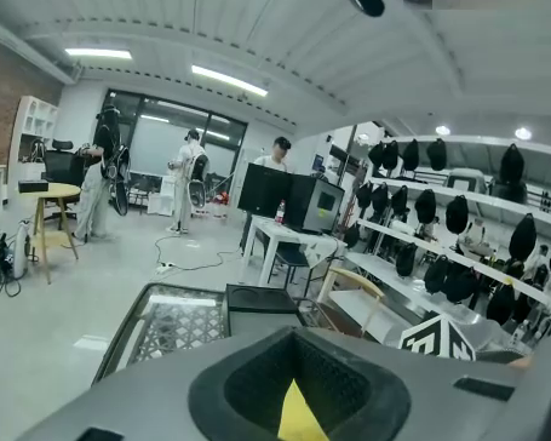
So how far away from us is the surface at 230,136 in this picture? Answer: Looks like 168 in.
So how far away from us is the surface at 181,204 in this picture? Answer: Looks like 108 in.
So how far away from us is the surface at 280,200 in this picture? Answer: Looks like 66 in.
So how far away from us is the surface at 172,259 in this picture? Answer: Looks like 76 in.
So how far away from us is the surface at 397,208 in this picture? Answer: Looks like 51 in.
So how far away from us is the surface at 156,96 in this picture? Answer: Looks like 133 in.
